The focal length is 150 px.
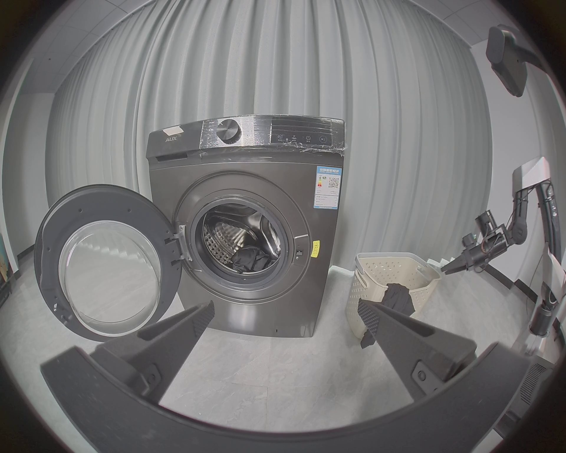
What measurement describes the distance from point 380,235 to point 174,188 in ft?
4.08

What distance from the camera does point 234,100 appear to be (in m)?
0.73

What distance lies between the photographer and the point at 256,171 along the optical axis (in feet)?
1.25

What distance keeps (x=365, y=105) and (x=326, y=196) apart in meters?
0.87

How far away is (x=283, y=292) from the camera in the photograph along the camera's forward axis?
1.685 ft

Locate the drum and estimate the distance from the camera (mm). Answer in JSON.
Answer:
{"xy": [250, 258], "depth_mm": 625}

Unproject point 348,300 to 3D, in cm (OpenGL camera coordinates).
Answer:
(34.8, -39.8, -72.6)

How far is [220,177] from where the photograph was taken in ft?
1.31

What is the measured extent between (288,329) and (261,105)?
3.951ft

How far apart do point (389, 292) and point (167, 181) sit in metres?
0.84

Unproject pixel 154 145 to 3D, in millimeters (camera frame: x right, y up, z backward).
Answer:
(-401, 250, -355)

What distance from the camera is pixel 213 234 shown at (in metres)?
0.56

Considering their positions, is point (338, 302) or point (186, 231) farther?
point (338, 302)

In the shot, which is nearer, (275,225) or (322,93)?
(275,225)

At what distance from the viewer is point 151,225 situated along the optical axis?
0.35 meters

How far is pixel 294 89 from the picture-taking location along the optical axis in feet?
2.42

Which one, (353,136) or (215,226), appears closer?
(215,226)

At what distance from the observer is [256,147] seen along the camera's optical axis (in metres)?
0.36
